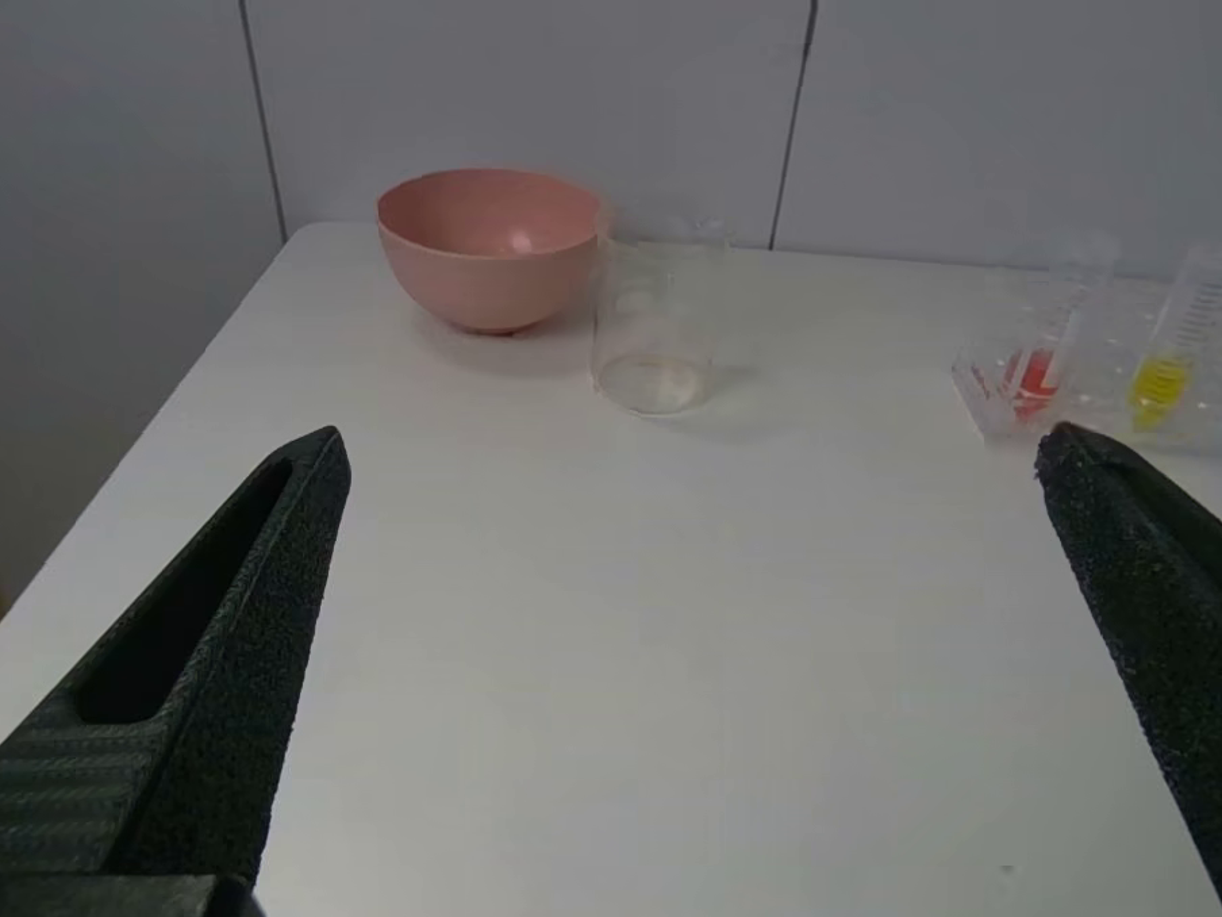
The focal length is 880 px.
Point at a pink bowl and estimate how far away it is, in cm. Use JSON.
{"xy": [484, 227], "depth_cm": 62.0}
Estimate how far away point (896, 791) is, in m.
0.343
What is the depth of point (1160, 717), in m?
0.092
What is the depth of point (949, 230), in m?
0.712
